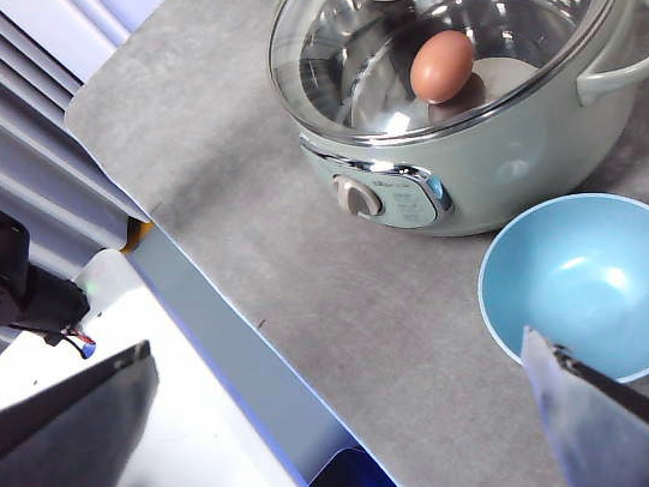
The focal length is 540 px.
which one is more distant the lid near (350, 47) or the plate near (595, 282)

the lid

How far does the steamer near (492, 169) lie from the point of view of this shot?

325 millimetres

Need to know the nearer one: the brown egg near (443, 66) or point (236, 264).

the brown egg near (443, 66)

Tell which is farther away: point (173, 2) or point (79, 469).

point (173, 2)

Would you say point (596, 31) or point (371, 198) is farther from the camera?

point (371, 198)

